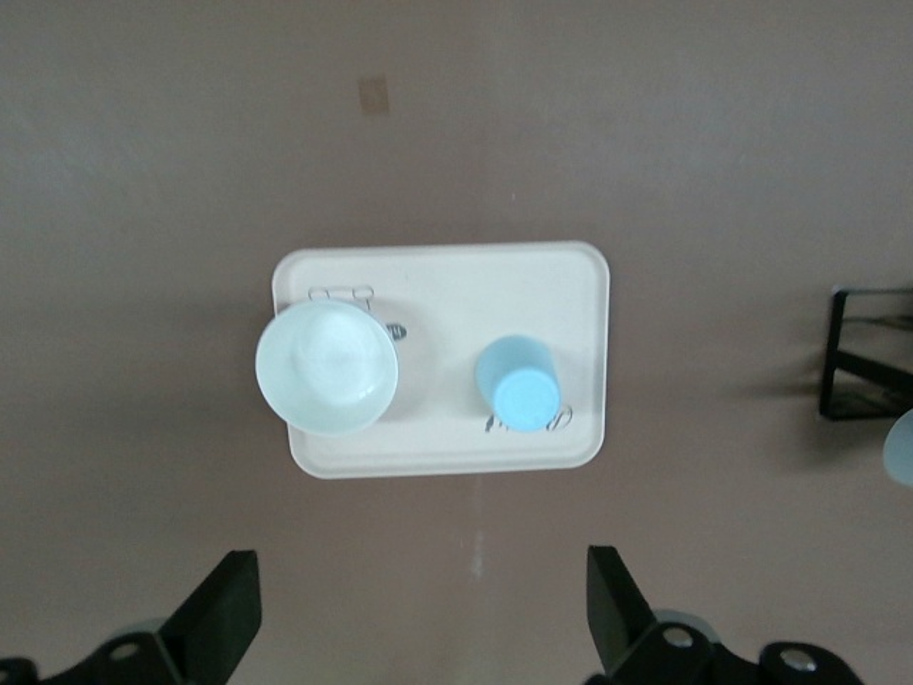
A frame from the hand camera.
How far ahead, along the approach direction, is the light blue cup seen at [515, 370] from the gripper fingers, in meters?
Approx. 0.285 meters
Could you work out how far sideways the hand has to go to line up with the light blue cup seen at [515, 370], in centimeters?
5.4 centimeters to the right
